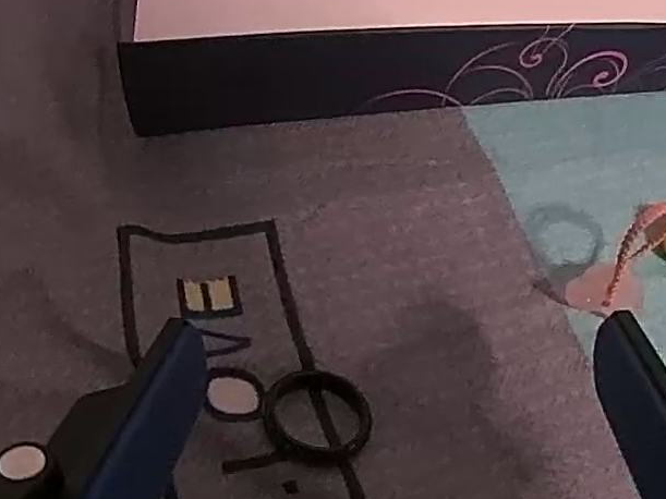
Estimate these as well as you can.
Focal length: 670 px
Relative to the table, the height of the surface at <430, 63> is 0.018 m.
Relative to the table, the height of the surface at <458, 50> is 0.023 m.
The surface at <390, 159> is 0.000 m above the table.
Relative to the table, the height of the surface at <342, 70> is 0.017 m.
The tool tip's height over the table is 0.017 m.
